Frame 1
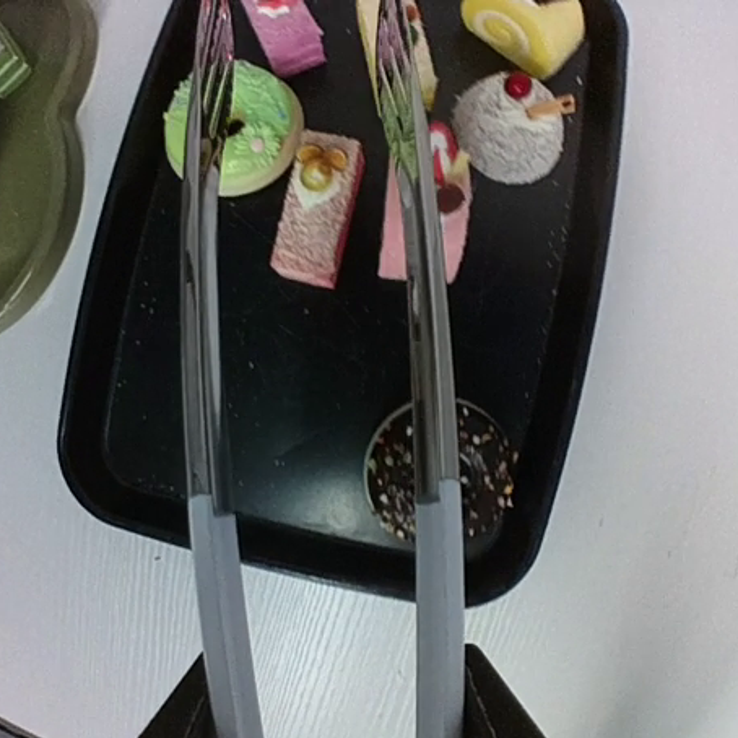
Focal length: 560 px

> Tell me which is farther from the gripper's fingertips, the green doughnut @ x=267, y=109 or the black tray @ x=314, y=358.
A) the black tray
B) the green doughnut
B)
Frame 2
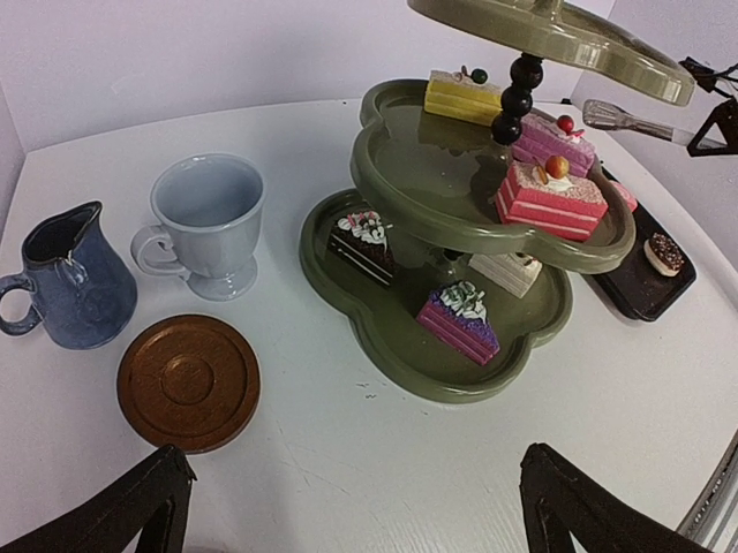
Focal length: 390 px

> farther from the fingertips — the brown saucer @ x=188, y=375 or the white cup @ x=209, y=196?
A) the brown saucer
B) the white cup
B)
